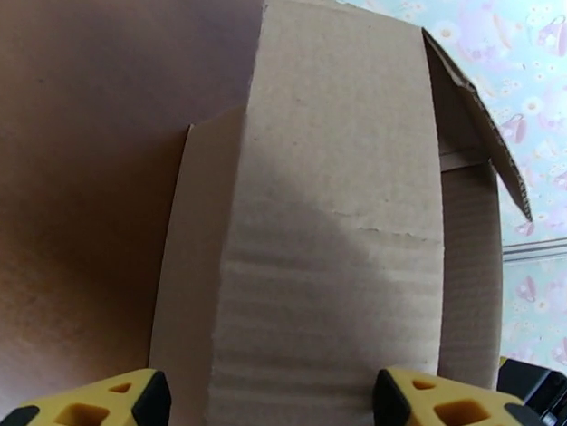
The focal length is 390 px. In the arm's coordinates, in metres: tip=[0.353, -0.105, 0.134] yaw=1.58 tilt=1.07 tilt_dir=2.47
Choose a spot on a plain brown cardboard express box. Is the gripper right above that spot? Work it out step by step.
Plain brown cardboard express box: pixel (303, 317)
Spot straight below the gripper: (282, 382)
Gap right in the picture ~ 0.005 m
Gap up in the picture ~ 0.017 m
Picture right, in the arm's axes = (cos(yaw), sin(yaw)) = (cos(1.58), sin(1.58)) = (-0.009, 1.000)
Picture up, in the arm's axes = (-sin(yaw), cos(yaw)) = (-1.000, -0.009)
Move = gap right * picture right + gap up * picture up = 0.005 * (-0.009, 1.000) + 0.017 * (-1.000, -0.009) = (-0.017, 0.005) m
Goal = tip + move = (0.353, -0.105) + (-0.017, 0.005) = (0.336, -0.100) m
Distance to move = sqrt((-0.017)**2 + 0.005**2) = 0.018 m
Lined up (within 0.02 m)? 0.018 < 0.02, so yes
